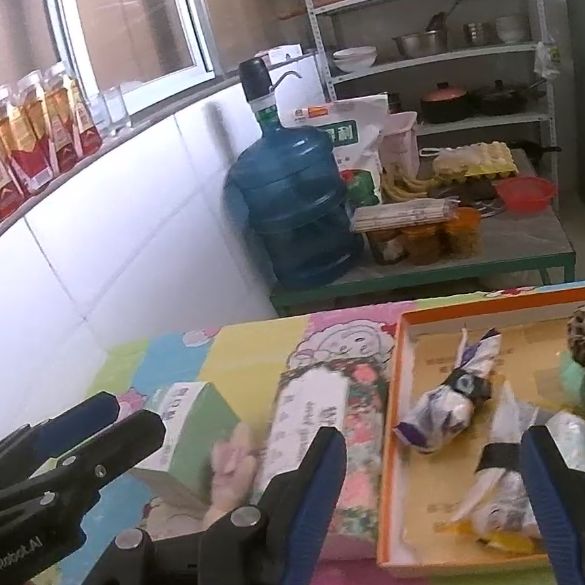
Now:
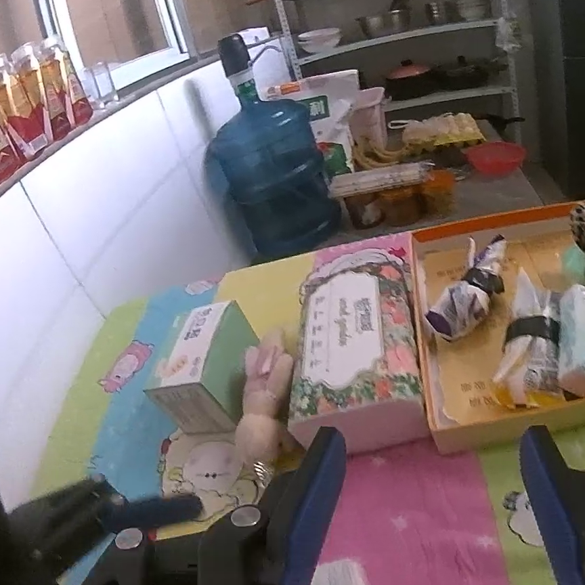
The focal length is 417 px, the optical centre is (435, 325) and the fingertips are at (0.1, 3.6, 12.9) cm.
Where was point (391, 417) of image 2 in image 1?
[341, 544]
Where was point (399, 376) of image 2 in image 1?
[349, 510]
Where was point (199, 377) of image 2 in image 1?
[168, 466]
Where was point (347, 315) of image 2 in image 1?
[310, 425]
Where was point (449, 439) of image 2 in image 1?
[399, 571]
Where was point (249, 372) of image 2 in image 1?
[216, 468]
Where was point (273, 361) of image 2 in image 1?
[237, 461]
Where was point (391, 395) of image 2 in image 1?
[337, 530]
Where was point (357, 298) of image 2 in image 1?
[323, 405]
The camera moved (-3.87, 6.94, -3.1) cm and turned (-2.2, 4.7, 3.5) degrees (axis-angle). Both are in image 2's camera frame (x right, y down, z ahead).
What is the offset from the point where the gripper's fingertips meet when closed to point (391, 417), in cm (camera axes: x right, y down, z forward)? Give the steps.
In image 1: (341, 544)
Lens distortion: too large to triangulate
Depth ≈ 25.0 cm
Right of the camera ≈ -2.8 cm
Down from the camera ≈ 5.7 cm
Offset = (right, down, depth) − fingertips = (-2.8, 5.7, 25.0) − (0.1, 3.6, 12.9) = (-2.9, 2.1, 12.1) cm
Between the fingers? no
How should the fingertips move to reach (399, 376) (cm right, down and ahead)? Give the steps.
In image 1: (349, 510)
Lens distortion: too large to triangulate
Depth ≈ 24.8 cm
Right of the camera = (x − centre x) × depth ÷ focal length = (399 − 435) × 24.8 ÷ 417 = -2.1 cm
Down from the camera = (y − centre y) × depth ÷ focal length = (376 − 325) × 24.8 ÷ 417 = 3.0 cm
Offset = (right, down, depth) − fingertips = (-2.1, 3.0, 24.8) − (0.1, 3.6, 12.9) = (-2.2, -0.6, 11.9) cm
Between the fingers? no
